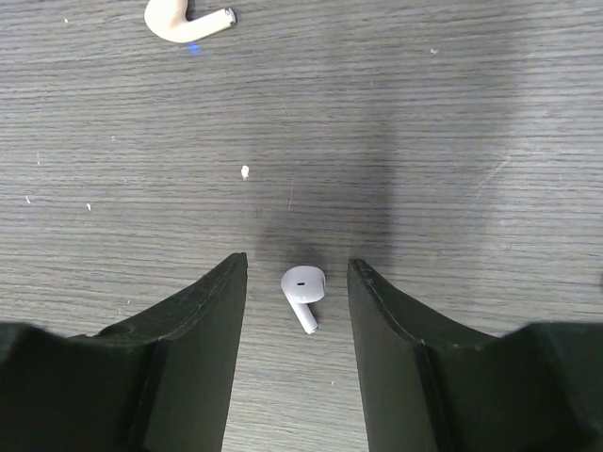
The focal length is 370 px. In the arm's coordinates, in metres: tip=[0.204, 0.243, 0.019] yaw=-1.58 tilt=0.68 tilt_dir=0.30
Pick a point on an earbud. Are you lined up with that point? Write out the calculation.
Earbud: at (302, 282)
Spot straight below the gripper: (296, 269)
Offset right in the picture ~ 0.003 m
Offset up in the picture ~ -0.004 m
Picture right, in the arm's axes = (cos(yaw), sin(yaw)) = (cos(-1.58), sin(-1.58)) = (-0.009, -1.000)
Picture up, in the arm's axes = (-sin(yaw), cos(yaw)) = (1.000, -0.009)
Move = offset right * picture right + offset up * picture up = 0.003 * (-0.009, -1.000) + (-0.004) * (1.000, -0.009) = (-0.004, -0.003) m
Target = tip + move = (0.204, 0.243) + (-0.004, -0.003) = (0.200, 0.240) m
Length of the move = sqrt((-0.004)**2 + (-0.003)**2) = 0.005 m
Lined up (within 0.02 m)? 0.005 < 0.02, so yes
